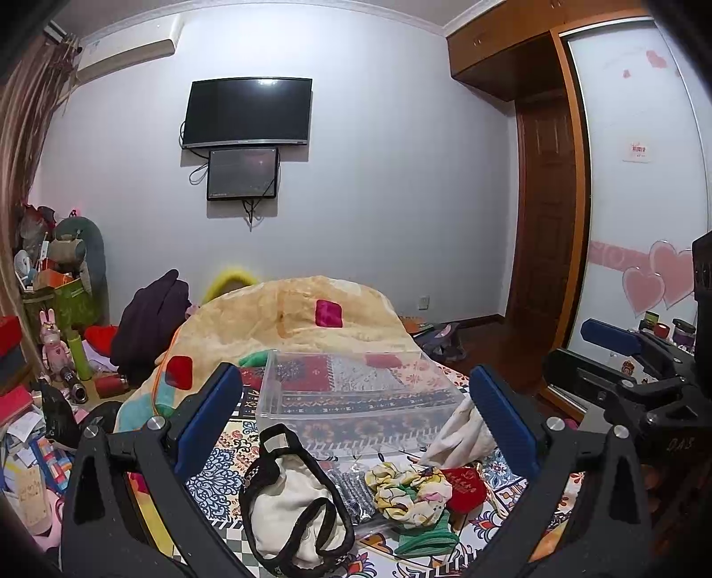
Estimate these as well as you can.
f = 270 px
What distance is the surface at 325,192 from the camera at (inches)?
61.1
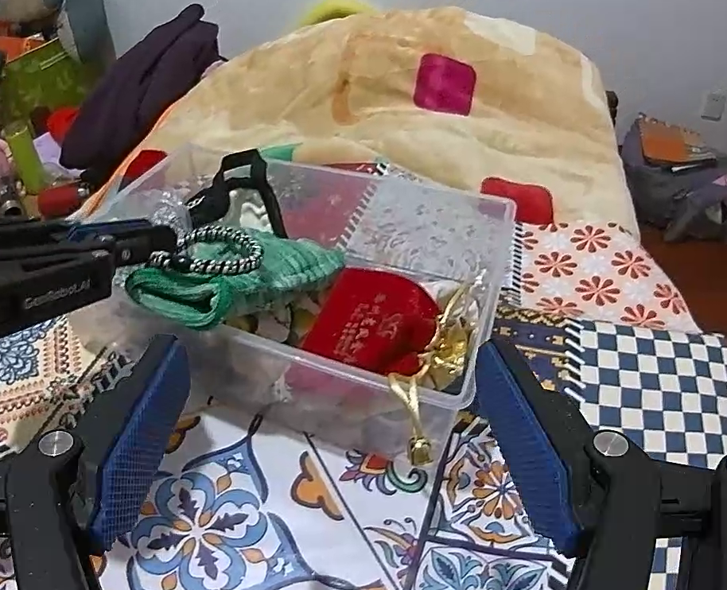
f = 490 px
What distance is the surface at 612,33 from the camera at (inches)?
48.0
